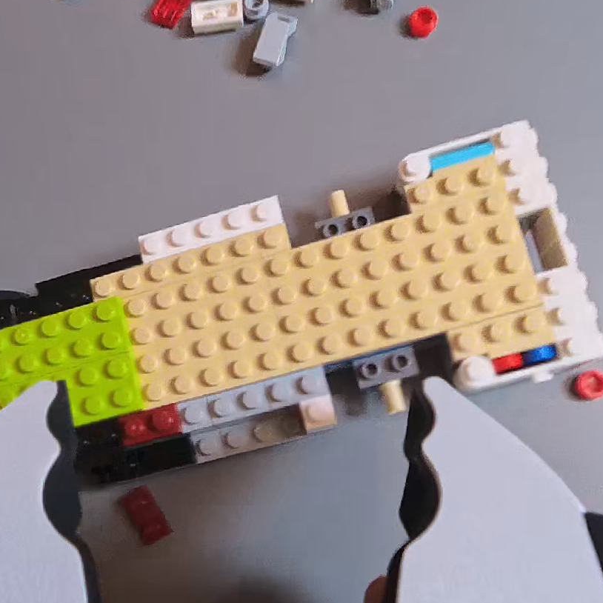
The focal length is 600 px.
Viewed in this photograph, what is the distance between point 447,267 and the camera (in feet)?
0.529

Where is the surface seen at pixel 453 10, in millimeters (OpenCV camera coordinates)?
(44, -83, 205)

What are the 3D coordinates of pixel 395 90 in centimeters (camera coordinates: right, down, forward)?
(2.7, -6.0, 19.9)

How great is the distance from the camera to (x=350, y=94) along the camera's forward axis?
200mm

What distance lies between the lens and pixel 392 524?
160mm

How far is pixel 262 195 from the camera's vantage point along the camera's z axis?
0.630ft

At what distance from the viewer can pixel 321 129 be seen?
0.197m

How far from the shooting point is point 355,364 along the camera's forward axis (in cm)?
16.1

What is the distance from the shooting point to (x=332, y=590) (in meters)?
0.155

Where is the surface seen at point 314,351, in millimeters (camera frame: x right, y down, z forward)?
(3, 14, 156)

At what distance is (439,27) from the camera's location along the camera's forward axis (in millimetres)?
204

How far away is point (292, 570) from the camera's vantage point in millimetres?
157
